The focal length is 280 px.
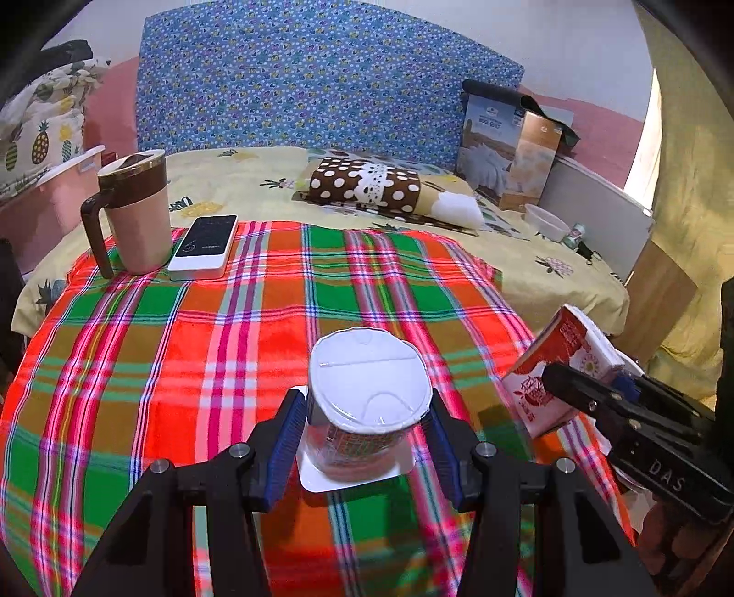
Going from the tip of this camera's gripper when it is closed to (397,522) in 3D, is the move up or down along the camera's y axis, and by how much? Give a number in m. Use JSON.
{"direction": "down", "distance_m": 0.089}

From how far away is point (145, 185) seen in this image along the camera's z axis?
0.659ft

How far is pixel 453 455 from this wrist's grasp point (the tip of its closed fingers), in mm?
62

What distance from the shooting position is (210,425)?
162mm

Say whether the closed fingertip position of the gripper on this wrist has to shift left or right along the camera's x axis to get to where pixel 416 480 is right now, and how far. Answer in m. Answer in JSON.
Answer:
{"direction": "right", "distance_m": 0.035}

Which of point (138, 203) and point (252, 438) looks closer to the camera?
point (252, 438)

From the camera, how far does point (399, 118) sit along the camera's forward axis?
109.4cm

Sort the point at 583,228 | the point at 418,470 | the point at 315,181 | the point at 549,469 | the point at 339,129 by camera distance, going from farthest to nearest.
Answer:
the point at 339,129 → the point at 583,228 → the point at 315,181 → the point at 418,470 → the point at 549,469

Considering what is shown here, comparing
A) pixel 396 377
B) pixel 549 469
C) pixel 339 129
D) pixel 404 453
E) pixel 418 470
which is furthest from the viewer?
pixel 339 129

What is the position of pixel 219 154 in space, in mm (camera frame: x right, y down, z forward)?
(-607, -705, 923)

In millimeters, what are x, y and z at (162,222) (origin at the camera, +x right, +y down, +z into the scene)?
(-233, -115, 251)

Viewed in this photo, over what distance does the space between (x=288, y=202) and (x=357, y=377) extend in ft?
2.200

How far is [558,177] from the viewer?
3.343 ft

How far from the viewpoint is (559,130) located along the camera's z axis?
82.4 cm

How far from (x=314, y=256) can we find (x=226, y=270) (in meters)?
0.103

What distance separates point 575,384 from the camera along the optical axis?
4.45 inches

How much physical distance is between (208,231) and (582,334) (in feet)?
1.313

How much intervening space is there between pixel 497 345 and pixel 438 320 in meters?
0.068

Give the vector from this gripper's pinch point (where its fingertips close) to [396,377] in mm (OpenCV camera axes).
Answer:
(12, -14, -28)

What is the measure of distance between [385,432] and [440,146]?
1538 mm

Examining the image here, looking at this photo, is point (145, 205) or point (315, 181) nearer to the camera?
point (145, 205)

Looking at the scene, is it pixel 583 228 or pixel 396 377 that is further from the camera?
pixel 583 228

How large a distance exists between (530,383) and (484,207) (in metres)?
1.086

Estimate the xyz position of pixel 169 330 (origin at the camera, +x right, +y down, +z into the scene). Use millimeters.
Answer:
(-171, 8, 207)

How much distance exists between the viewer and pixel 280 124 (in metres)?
1.004

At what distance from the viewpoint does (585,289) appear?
2.217 ft

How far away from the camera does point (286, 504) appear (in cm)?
13.8
